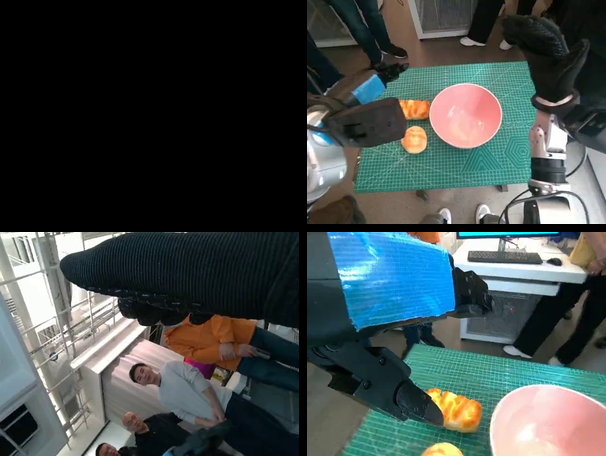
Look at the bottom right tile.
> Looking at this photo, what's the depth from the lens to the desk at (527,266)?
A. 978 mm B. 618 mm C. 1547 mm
A. 978 mm
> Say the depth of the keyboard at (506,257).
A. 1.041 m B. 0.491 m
A. 1.041 m
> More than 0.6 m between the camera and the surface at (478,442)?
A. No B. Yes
A. No
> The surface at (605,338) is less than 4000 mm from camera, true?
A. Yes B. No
A. Yes
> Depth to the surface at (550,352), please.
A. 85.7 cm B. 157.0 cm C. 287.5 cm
B. 157.0 cm
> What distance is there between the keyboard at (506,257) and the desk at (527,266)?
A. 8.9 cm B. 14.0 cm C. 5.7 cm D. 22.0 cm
B. 14.0 cm
